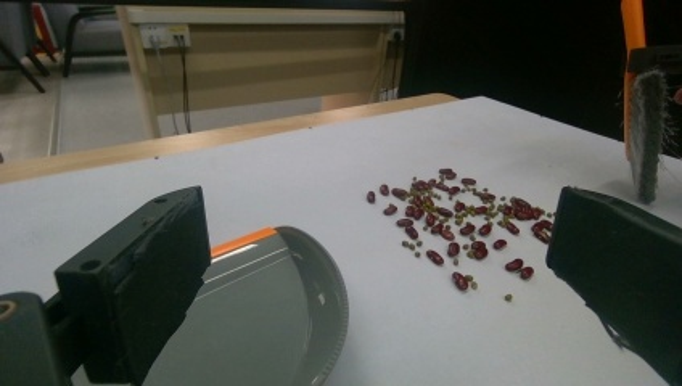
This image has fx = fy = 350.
What is the Euclidean distance between point x=390, y=179 and point x=431, y=16?
1. 1.162 metres
2. 0.382 metres
3. 0.802 metres
4. 0.553 metres
Answer: 1
How far is it from point x=127, y=16 over to point x=629, y=216?
1. 0.807 metres
2. 2.224 metres
3. 1.586 metres
4. 1.131 metres
Answer: 3
Find out if point x=644, y=123 is farther than 0.16 metres from the camera
1. Yes
2. No
Answer: 1
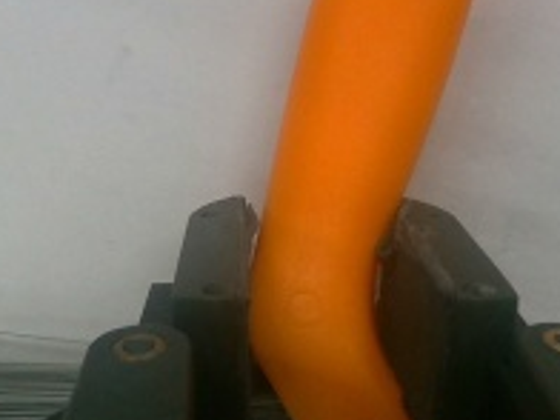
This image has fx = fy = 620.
What is the Euclidean distance between point x=390, y=347 and point x=181, y=52?
1. 0.155 metres
2. 0.722 metres
3. 0.335 metres
4. 0.072 metres
Answer: 4
How far is it from point x=50, y=324 over to point x=372, y=352?
1. 0.061 metres
2. 0.291 metres
3. 0.134 metres
4. 0.028 metres
Answer: 1
Find out if point x=355, y=264 is farther than 0.17 metres from the camera
1. Yes
2. No
Answer: 2
